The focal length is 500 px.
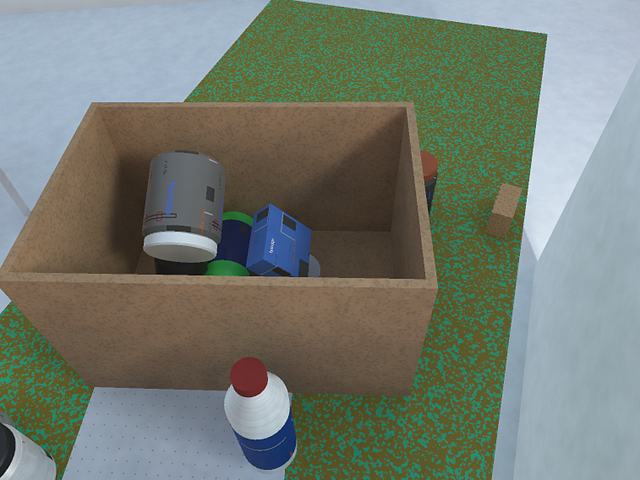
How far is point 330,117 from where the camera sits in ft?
1.945

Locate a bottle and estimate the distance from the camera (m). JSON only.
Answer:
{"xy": [260, 416], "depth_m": 0.429}

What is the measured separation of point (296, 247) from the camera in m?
0.612

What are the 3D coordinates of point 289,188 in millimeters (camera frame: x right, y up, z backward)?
(-41, 69, -684)

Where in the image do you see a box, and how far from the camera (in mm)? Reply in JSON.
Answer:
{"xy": [278, 245], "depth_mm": 589}

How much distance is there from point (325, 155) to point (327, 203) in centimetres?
8.5

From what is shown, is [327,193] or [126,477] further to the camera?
[327,193]

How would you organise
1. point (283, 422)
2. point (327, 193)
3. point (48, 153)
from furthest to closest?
1. point (48, 153)
2. point (327, 193)
3. point (283, 422)

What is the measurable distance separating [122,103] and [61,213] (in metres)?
0.158

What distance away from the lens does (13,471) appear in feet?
1.522

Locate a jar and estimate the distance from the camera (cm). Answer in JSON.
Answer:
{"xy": [183, 207], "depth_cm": 54.3}

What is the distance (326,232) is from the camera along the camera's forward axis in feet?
2.445

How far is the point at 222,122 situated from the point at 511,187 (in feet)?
1.384

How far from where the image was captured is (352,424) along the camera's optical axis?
56.5 centimetres

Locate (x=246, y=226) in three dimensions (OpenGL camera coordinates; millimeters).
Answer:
(-100, 18, -687)

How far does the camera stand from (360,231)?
74.4 cm

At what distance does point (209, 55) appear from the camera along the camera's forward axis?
2561 millimetres

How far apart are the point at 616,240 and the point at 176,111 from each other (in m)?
0.809

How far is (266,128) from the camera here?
0.608 meters

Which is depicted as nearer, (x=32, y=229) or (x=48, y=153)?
(x=32, y=229)
